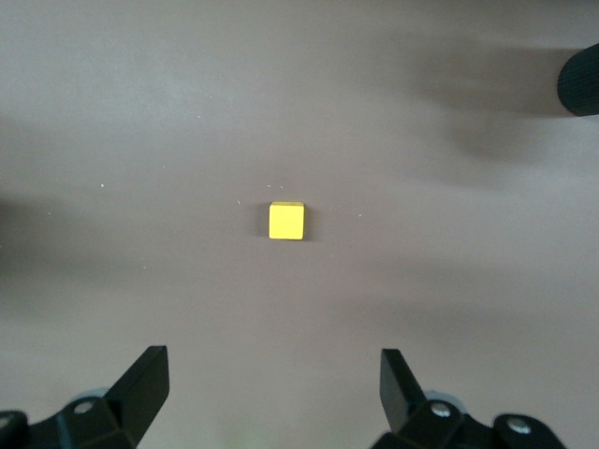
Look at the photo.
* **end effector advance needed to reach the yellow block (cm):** 37.2
